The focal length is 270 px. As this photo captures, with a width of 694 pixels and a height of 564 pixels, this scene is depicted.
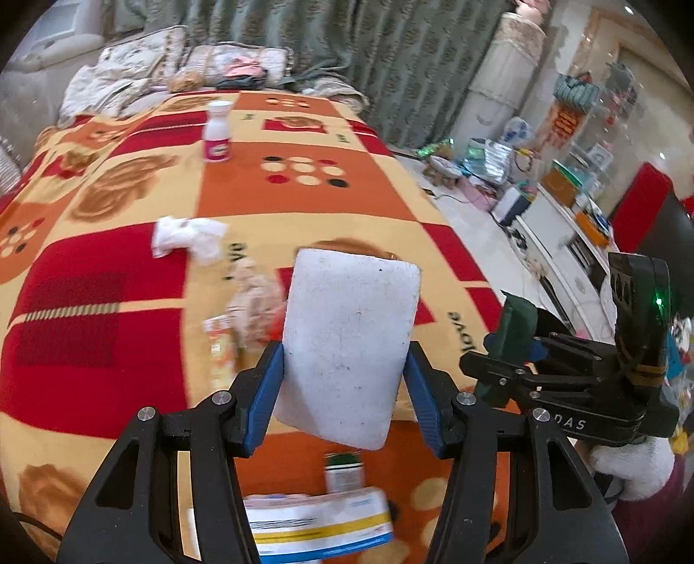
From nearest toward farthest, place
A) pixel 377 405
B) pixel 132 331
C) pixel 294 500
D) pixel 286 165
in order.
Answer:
pixel 377 405 → pixel 294 500 → pixel 132 331 → pixel 286 165

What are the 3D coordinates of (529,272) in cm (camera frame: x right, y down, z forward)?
(121.6, -7.3, 144.3)

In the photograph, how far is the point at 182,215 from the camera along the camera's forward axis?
0.292 m

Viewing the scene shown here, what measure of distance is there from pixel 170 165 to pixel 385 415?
474 mm

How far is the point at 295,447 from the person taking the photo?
17.5 centimetres

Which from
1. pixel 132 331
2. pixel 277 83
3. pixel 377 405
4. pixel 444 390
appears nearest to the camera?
pixel 444 390

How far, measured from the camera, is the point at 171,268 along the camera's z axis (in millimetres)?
243

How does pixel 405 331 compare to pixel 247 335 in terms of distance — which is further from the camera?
pixel 247 335

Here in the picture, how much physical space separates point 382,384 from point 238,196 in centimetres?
32.9

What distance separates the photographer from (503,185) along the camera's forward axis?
68.86 inches

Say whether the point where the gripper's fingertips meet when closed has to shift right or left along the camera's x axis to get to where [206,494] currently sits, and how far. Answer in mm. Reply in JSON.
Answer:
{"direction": "left", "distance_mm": 31}

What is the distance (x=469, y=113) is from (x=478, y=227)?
3.789 feet

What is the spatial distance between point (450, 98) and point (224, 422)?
261.8 cm

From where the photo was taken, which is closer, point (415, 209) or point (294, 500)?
point (294, 500)

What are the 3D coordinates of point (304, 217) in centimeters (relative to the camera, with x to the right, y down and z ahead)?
(-5.2, -8.8, 34.6)

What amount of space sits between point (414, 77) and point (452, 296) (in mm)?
2150

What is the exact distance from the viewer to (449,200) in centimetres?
170.5

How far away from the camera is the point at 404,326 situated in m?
0.110

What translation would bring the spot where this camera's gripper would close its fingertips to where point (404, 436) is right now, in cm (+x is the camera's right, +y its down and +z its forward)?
(5.3, 9.7, 7.0)

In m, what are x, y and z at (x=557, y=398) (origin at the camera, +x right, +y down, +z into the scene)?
(0.115, 0.062, 0.099)

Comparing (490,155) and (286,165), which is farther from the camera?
(490,155)

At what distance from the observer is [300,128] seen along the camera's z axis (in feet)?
1.873

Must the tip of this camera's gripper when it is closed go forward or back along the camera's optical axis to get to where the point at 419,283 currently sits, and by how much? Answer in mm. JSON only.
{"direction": "back", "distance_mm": 19}

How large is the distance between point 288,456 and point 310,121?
2.400 ft

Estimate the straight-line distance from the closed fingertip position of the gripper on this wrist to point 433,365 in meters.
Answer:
0.163

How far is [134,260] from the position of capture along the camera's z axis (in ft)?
0.761

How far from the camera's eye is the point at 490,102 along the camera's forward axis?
63.44 inches
